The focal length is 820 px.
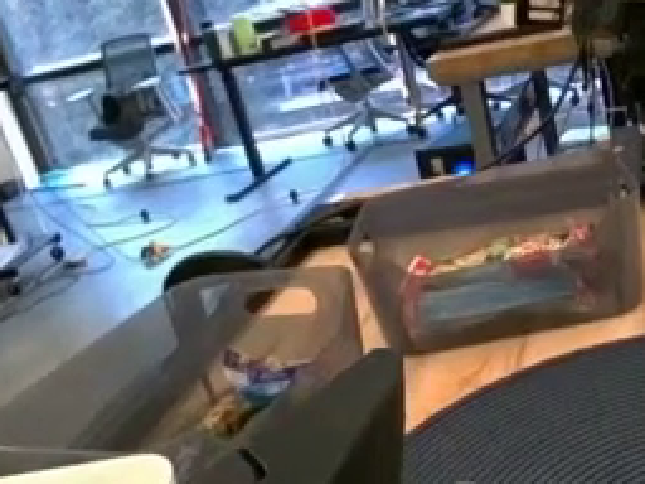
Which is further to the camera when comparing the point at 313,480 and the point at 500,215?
the point at 500,215

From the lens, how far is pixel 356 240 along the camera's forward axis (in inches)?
22.13

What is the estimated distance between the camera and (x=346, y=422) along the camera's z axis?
0.08 meters

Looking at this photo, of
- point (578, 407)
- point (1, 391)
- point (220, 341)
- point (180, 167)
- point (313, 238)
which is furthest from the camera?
point (180, 167)

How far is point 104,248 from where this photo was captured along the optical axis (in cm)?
447.3

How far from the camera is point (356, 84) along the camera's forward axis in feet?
15.48

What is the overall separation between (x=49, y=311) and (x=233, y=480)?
3931 millimetres

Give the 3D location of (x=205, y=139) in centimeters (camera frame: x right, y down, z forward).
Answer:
(-70.8, -63.8, 529.6)

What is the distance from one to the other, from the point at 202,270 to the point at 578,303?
13.55 inches

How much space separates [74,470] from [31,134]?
5.48 m

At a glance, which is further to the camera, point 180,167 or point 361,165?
point 180,167

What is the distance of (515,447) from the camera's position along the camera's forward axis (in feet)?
1.37

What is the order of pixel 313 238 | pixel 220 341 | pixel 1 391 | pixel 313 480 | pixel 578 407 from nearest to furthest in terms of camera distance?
pixel 313 480, pixel 578 407, pixel 220 341, pixel 313 238, pixel 1 391

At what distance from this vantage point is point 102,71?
17.667ft

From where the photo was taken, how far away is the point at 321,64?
477.6 cm

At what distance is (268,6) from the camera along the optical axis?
4.91 m

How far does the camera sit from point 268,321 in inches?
21.61

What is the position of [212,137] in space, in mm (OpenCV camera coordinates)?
(-660, -653, 5279)

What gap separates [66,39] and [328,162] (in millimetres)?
1883

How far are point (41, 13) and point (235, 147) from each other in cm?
144.3

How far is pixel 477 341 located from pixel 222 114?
4790 mm

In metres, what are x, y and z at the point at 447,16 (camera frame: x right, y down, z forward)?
(0.635, -1.141, 4.086)

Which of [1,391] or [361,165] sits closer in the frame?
[1,391]
